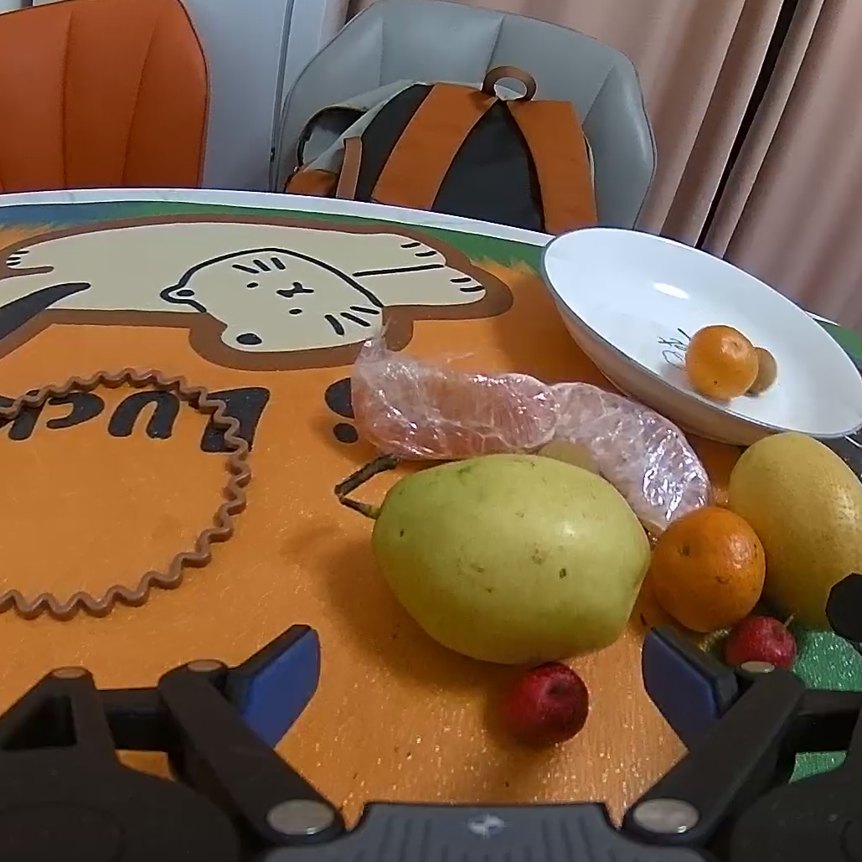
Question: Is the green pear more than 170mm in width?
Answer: nope

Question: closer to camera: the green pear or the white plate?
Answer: the green pear

